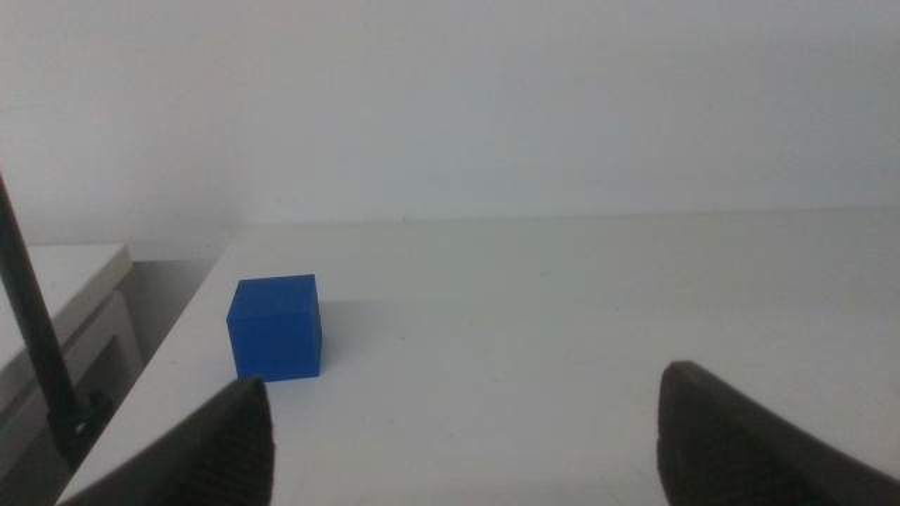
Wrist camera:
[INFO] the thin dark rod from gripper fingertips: 16.6 inches
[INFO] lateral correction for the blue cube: Left
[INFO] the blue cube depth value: 15.8 inches
